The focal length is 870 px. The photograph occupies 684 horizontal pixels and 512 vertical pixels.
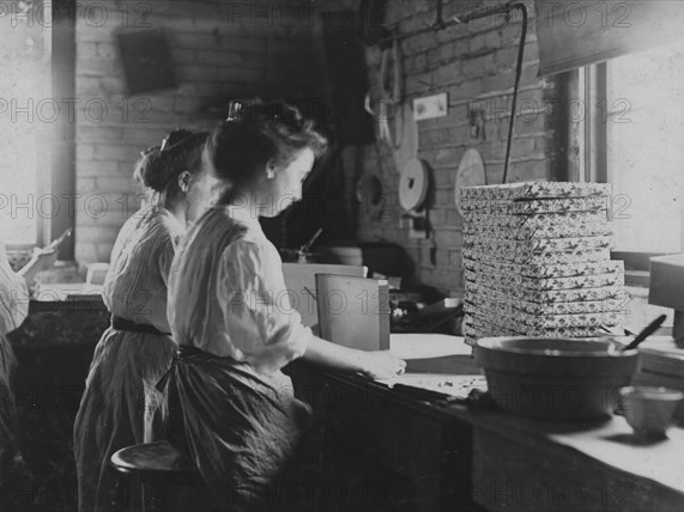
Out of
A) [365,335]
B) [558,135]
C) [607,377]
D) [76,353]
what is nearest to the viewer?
[607,377]

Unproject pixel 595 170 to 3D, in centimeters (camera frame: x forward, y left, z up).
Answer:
(386, -113, 38)

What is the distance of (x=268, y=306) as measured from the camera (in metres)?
2.54

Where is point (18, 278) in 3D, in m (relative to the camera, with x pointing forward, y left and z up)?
(4.22, 1.57, -0.11)

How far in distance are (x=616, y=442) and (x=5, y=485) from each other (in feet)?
11.9

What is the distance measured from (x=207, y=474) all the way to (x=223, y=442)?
11 cm

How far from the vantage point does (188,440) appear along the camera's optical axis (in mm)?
2703

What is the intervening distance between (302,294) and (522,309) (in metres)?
1.04

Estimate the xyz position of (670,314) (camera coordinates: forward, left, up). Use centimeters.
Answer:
(340, -128, -23)

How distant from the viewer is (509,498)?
2.39 m

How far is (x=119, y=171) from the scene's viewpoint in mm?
5978

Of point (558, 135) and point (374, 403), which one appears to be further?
point (558, 135)

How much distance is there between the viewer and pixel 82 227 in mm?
5920

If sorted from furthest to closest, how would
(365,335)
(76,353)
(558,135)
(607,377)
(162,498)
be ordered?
(76,353), (558,135), (365,335), (162,498), (607,377)

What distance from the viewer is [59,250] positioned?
5882mm

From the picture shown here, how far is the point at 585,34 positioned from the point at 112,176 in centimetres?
349

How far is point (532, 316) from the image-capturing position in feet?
9.74

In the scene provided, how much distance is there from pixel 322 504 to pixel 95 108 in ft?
12.6

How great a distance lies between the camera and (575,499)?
221cm

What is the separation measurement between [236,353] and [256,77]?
4028 millimetres

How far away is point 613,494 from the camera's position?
2.12 metres

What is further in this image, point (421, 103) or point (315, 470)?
point (421, 103)

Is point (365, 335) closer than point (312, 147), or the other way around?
point (312, 147)
